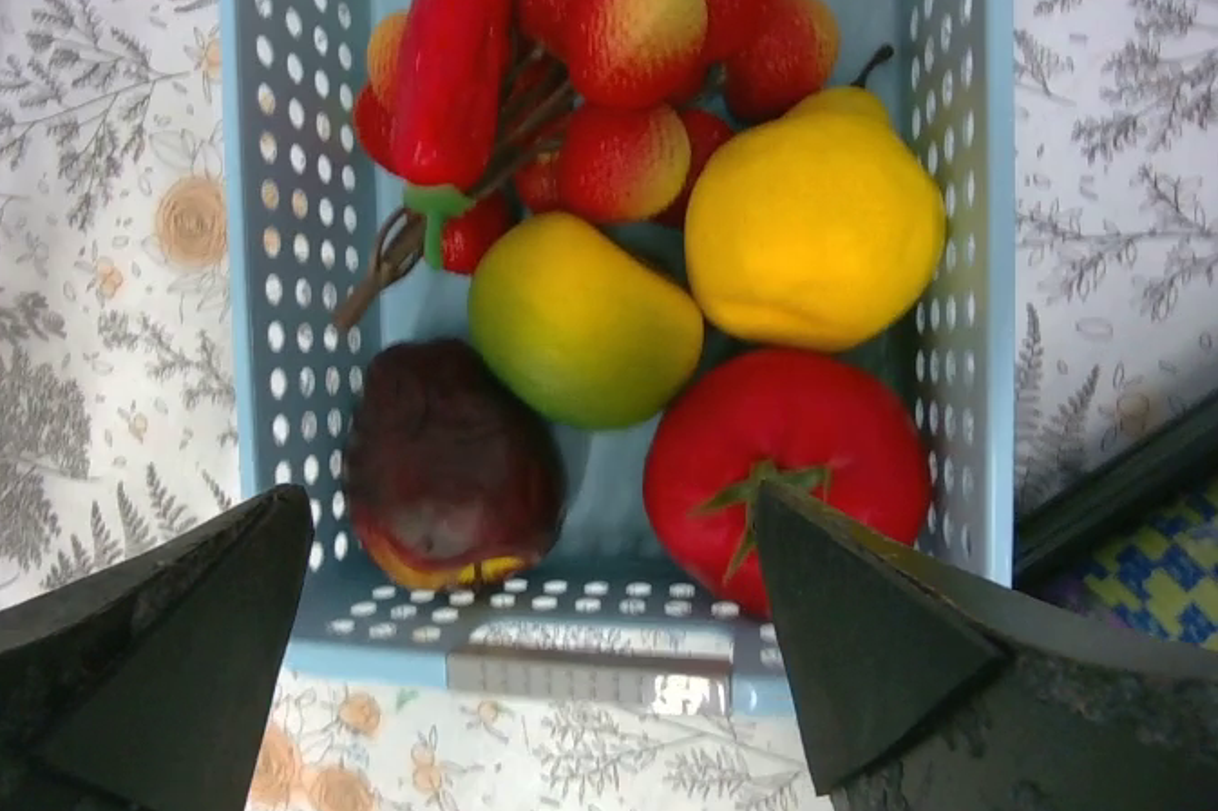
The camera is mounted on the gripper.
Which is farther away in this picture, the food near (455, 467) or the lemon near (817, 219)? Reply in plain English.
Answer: As for the food near (455, 467) and the lemon near (817, 219), the farther away is the food.
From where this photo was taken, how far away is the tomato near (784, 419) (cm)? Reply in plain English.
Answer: In this image, the depth of the tomato near (784, 419) is roughly 21.6 cm.
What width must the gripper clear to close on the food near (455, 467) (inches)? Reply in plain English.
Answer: The real width of the food near (455, 467) is roughly 2.7 in.
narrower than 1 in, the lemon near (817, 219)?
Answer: no
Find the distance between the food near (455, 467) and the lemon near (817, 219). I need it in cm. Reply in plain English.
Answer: The vector from the food near (455, 467) to the lemon near (817, 219) has a length of 12.2 cm.
